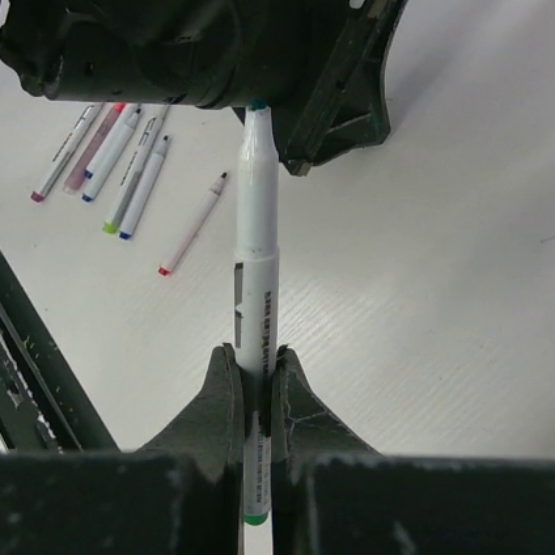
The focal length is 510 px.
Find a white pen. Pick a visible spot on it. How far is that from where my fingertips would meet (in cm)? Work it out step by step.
Where the fingertips would meet: pixel (261, 355), depth ≈ 14.9 cm
White pen: pixel (214, 191), depth ≈ 36.9 cm
Ahead = object depth - fingertip depth = 36.9 - 14.9 = 22.0 cm
Right of the fingertips ≈ -3.7 cm
Down from the fingertips ≈ -9.3 cm
Total distance = sqrt(ahead^2 + right^2 + down^2) = sqrt(22.0^2 + (-3.7)^2 + (-9.3)^2) = 24.2 cm
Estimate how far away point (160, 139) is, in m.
0.401
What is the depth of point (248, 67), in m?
0.206
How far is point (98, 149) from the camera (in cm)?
41.9
